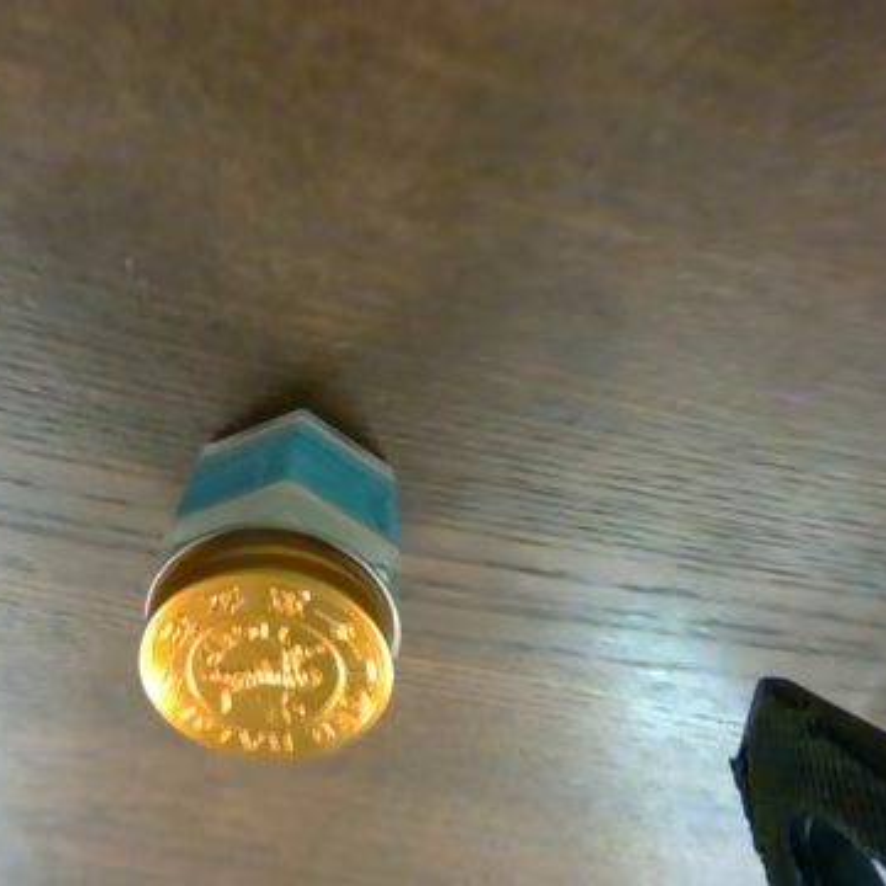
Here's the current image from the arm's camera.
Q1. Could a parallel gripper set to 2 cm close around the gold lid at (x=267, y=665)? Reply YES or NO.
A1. NO

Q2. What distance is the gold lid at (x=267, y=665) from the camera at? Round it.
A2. It's roughly 12 cm from the lens.

